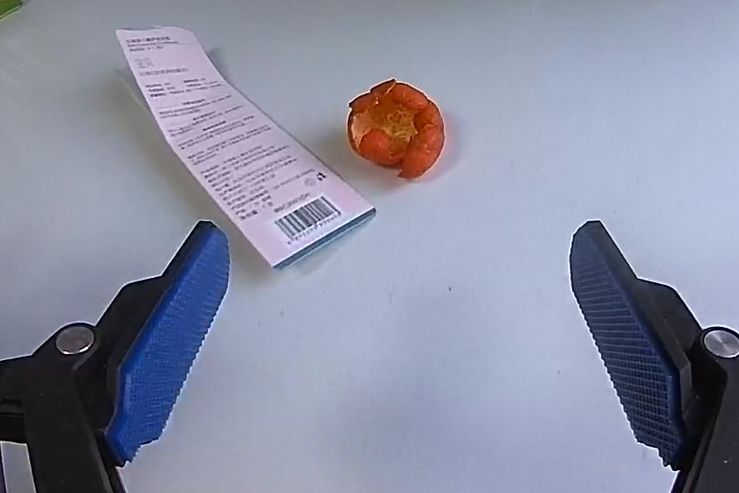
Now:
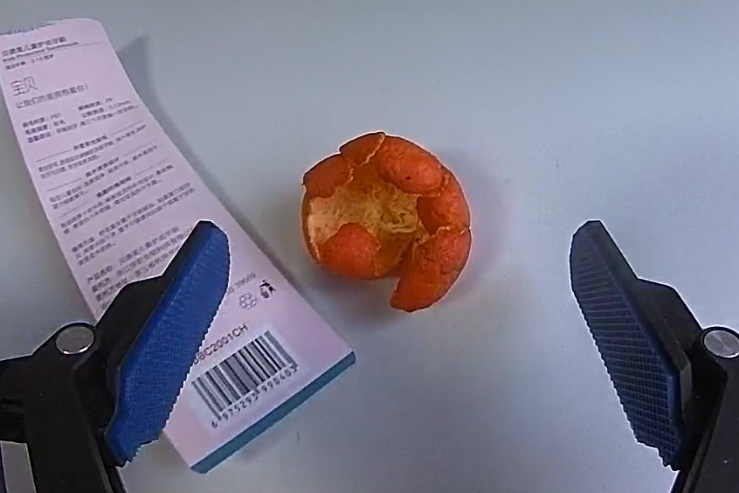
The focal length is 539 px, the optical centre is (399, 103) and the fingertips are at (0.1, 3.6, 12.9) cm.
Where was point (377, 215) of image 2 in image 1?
[391, 123]
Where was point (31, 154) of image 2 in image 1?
[153, 103]
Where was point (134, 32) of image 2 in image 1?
[213, 42]
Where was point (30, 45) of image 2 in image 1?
[145, 38]
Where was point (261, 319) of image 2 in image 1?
[318, 190]
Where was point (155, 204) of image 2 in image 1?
[245, 134]
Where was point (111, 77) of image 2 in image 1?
[203, 66]
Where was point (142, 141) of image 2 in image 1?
[230, 103]
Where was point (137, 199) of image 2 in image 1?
[233, 133]
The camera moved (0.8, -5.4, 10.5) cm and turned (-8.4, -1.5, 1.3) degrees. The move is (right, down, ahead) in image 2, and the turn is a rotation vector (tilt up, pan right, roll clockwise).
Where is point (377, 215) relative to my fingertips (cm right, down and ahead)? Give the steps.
Match in image 1: (391, 123)
Lens distortion: small
With the camera's turn undone = (391, 123) rotated by (8.4, 1.5, -1.3) degrees = (405, 44)
Shift in y = 44 − 215 = -171 px
Pixels from centre = 44 − 103 = -59 px
Depth = (focal length × move down − pixels from centre × move ahead) / shift = (539 × (-5.4) − (-59) × 10.5) / (-171) = (-2910.6 − (-619.5)) / (-171) = -2291.1 / (-171) = 13.4 cm
Right of the camera = (x − centre x) × depth / focal length = (377 − 399) × 13.4 / 539 = -0.5 cm
Down from the camera = (y − centre y) × depth / focal length = (215 − 103) × 13.4 / 539 = 2.8 cm
From the fingertips = (right, down, depth) − fingertips = (-0.5, 2.8, 13.4) − (0.1, 3.6, 12.9) = (-0.6, -0.8, 0.5) cm
Would the fingertips close on that exact spot? maybe
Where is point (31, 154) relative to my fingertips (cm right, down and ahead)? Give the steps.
Match in image 1: (153, 103)
Lens distortion: too large to triangulate
Estimated depth ≈ 16.0 cm
Right of the camera ≈ -13.2 cm
Down from the camera ≈ 1.8 cm
From the fingertips = (right, down, depth) − fingertips = (-13.2, 1.8, 16.0) − (0.1, 3.6, 12.9) = (-13.3, -1.8, 3.1) cm
Would the fingertips close on that exact spot? no
